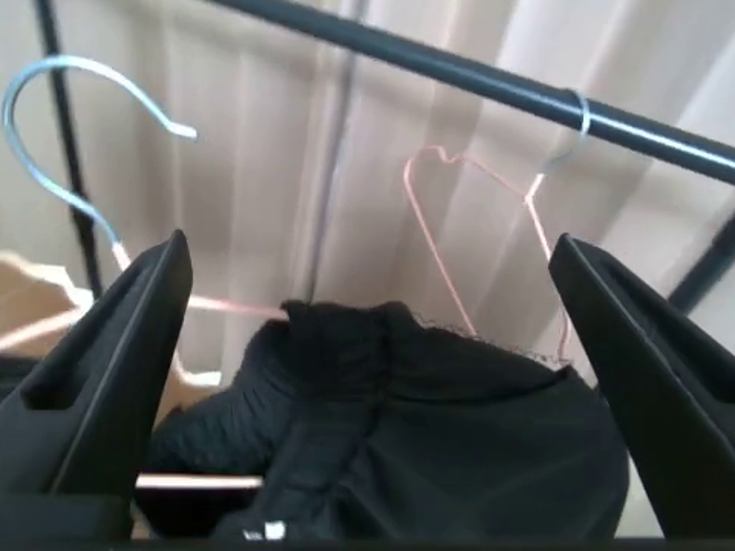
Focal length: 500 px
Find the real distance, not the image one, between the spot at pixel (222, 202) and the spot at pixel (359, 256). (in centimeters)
28.5 cm
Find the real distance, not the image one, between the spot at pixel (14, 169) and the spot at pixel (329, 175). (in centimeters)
91.0 cm
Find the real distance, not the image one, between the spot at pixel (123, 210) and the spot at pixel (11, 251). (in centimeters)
63.6 cm
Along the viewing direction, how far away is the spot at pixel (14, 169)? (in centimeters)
115.9 cm
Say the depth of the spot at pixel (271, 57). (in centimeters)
70.4 cm
